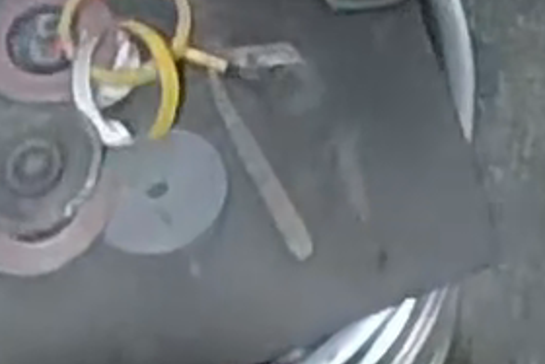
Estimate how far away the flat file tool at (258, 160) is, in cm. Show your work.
Opposite edges: (207, 72), (310, 256)
Physical span parallel to the image plane: about 13.9 cm
Apparent span = sqrt((310 - 207)^2 + (256 - 72)^2) = 211 px
Focal length: about 1310 px
Distance = focal length * physical span / apparent span = 1310 * 13.9 / 211 = 86.3 cm
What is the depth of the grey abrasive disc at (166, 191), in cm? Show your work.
Opposite edges: (170, 131), (170, 253)
Physical span parallel to the image plane: about 7.9 cm
Apparent span = 253 - 131 = 122 px
Distance = focal length * physical span / apparent span = 1310 * 7.9 / 122 = 84.8 cm
